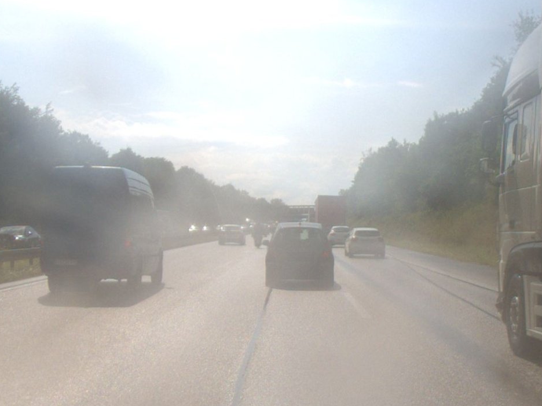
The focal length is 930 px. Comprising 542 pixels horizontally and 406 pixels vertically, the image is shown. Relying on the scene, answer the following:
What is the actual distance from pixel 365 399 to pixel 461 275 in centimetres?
2085

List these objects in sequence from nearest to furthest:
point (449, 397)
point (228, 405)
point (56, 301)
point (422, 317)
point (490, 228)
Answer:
point (228, 405) → point (449, 397) → point (422, 317) → point (56, 301) → point (490, 228)

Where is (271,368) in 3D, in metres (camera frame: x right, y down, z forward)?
(0.01, 1.68, 9.91)

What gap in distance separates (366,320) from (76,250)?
22.3ft

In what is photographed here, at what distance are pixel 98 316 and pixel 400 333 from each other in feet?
16.5

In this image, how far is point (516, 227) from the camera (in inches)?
458

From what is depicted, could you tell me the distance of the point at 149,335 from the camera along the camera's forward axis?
41.8ft

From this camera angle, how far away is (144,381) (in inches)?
351

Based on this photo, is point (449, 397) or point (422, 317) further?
point (422, 317)

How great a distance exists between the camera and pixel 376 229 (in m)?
45.3

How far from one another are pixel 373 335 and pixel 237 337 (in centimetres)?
191

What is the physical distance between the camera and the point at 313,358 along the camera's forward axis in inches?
413

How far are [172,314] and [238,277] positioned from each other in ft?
36.2

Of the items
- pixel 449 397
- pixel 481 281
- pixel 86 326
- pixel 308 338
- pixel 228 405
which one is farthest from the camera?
pixel 481 281

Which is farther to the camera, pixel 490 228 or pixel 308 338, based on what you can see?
pixel 490 228

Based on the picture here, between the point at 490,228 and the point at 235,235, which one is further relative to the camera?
the point at 235,235

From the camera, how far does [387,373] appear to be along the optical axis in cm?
962

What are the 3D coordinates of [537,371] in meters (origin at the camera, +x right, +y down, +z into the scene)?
(2.88, 1.73, 9.95)

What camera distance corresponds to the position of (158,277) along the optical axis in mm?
23601

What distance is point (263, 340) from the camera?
12338 mm

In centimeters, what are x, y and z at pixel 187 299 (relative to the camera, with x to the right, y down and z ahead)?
(-167, 185, 1884)

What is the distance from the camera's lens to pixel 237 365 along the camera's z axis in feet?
32.8

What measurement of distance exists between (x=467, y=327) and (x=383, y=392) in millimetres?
5631
